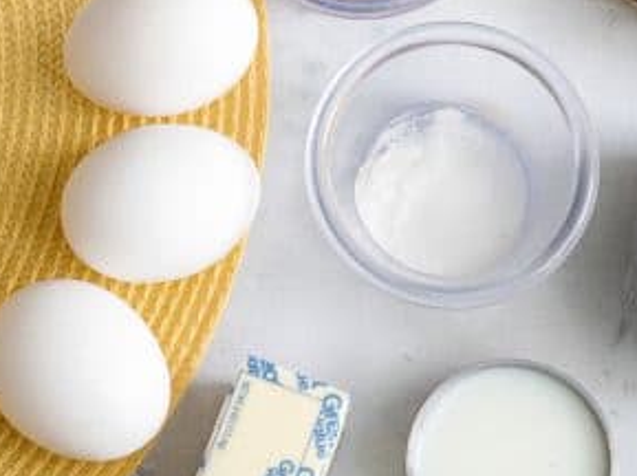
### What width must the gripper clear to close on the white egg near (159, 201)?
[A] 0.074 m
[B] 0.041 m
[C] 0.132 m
B

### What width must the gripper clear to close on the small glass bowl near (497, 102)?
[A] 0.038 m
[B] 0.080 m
B

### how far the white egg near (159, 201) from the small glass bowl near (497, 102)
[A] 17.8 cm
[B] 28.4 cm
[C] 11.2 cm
C

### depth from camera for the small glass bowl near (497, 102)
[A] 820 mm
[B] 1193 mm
A

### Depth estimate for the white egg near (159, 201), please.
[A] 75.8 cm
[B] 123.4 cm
A

